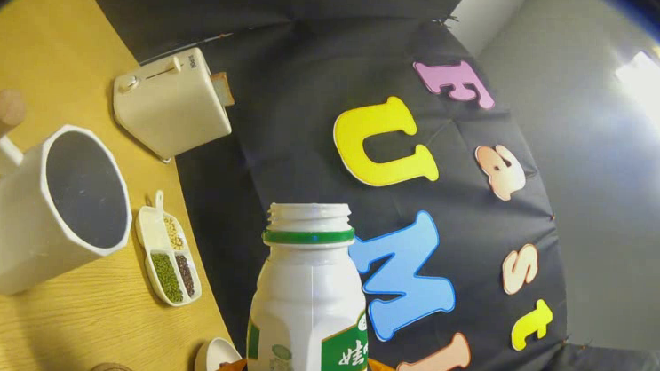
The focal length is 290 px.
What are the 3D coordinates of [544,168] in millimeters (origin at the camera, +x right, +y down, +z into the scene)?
(826, -137, 914)

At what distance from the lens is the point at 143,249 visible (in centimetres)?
31.3

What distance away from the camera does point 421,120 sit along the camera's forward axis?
854 mm

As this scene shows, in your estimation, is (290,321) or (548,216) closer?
(290,321)

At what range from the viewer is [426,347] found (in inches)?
26.26

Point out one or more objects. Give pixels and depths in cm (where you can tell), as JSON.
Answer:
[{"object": "bottle", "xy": [307, 344], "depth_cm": 8.7}, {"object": "white toaster", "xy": [171, 102], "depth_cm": 37.6}, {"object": "small white dish", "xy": [216, 355], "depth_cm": 29.9}, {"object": "wooden table", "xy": [30, 335]}, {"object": "cup", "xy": [42, 211]}]

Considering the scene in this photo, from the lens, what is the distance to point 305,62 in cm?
85.0

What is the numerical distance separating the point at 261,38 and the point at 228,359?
1.021m

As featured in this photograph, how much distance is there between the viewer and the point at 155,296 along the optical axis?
27.9cm

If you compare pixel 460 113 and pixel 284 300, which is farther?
pixel 460 113

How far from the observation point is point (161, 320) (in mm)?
259

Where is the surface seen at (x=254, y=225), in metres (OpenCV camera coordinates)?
(-0.185, 0.110, 0.692)

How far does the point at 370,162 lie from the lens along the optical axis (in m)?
0.786

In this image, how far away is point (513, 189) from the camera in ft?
2.770

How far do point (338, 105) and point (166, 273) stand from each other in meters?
0.684

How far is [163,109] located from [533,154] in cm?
114.8

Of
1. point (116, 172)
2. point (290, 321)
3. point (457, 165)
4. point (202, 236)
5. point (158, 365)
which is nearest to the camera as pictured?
point (290, 321)

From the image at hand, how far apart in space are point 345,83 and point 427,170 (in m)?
0.382
